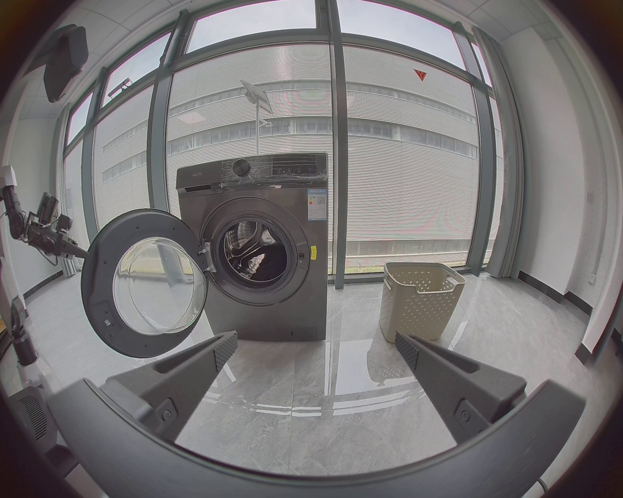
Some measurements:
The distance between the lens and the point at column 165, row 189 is 1116mm.
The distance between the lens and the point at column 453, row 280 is 702mm.
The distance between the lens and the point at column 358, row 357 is 677mm.
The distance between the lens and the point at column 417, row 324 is 674mm.
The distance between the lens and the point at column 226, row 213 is 575mm.
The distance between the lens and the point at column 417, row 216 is 1232mm.
